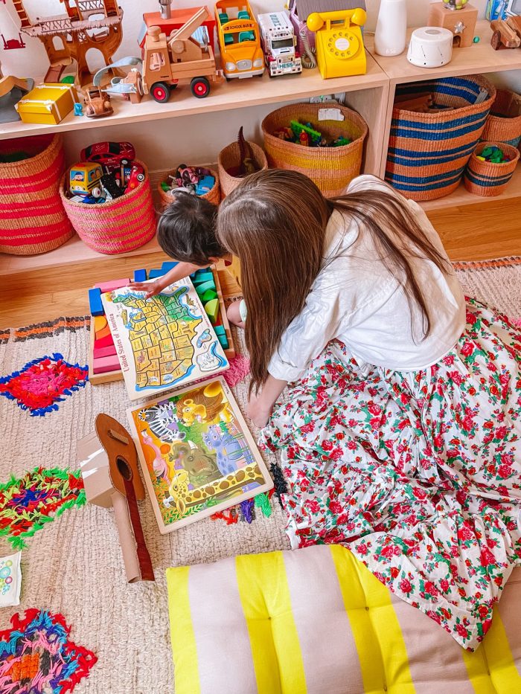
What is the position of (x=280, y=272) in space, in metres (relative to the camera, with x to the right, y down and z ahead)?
(0.03, -0.12, 0.87)

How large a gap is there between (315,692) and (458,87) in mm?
1749

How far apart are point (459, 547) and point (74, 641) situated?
30.0 inches

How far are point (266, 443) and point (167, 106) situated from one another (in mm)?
962

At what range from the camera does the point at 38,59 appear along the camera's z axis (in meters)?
1.59

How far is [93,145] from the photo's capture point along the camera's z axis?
1742mm

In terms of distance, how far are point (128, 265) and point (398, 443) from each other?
1.08m

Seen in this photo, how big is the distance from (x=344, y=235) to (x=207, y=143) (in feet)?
3.86

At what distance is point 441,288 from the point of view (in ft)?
3.13

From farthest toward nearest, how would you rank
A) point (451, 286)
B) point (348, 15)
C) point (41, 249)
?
1. point (41, 249)
2. point (348, 15)
3. point (451, 286)

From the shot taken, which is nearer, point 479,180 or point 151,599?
point 151,599

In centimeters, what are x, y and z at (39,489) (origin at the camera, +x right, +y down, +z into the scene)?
(-52, 34, 124)

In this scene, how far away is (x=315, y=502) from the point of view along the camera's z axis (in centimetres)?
112

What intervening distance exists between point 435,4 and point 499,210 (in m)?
0.67

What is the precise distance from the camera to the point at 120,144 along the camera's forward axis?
5.78 feet

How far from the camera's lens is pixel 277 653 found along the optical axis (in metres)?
0.91

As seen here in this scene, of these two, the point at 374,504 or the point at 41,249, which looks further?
the point at 41,249

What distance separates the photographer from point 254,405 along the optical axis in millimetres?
1277

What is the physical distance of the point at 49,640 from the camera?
1032 millimetres

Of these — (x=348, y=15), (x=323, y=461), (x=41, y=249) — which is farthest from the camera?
(x=41, y=249)

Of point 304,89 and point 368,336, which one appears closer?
point 368,336

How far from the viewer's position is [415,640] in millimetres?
897

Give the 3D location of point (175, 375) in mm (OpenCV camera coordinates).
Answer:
(-218, 72, 1349)
